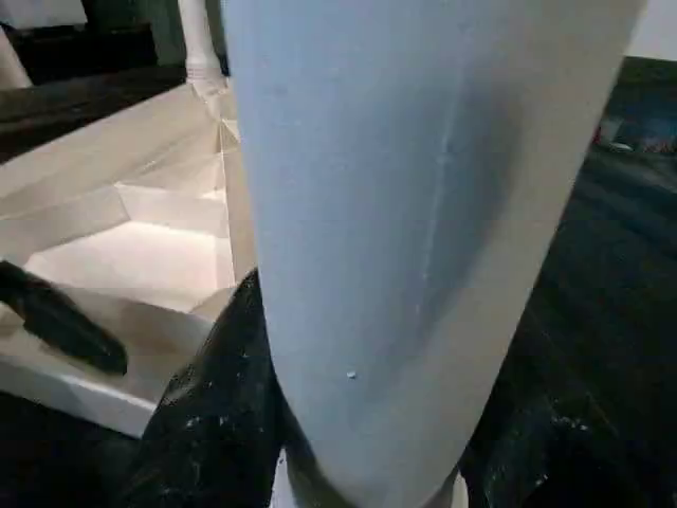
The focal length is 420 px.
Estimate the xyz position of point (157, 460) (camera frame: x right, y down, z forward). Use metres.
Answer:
(-0.024, 0.027, 0.055)

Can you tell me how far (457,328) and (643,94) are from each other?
65.6 centimetres

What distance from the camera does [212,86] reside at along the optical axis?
0.580m

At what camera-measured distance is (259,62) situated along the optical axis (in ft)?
0.145

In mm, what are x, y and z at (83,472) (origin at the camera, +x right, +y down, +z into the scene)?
(-117, 98, 189)

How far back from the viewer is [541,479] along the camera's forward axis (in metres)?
0.062

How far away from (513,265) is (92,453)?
21.7cm

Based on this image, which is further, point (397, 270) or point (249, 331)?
point (249, 331)

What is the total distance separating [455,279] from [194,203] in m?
0.329

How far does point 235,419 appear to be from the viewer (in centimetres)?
6.1

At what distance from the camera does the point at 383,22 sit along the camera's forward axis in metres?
0.037

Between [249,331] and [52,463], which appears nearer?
[249,331]

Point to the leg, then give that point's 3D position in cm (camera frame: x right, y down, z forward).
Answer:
(423, 212), at (0.9, -0.5, 4.7)

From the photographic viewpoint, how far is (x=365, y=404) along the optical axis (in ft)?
0.210

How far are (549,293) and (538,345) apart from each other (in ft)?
0.964

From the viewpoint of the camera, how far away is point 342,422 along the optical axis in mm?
68

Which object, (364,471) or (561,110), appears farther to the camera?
(364,471)

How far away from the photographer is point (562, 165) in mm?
48
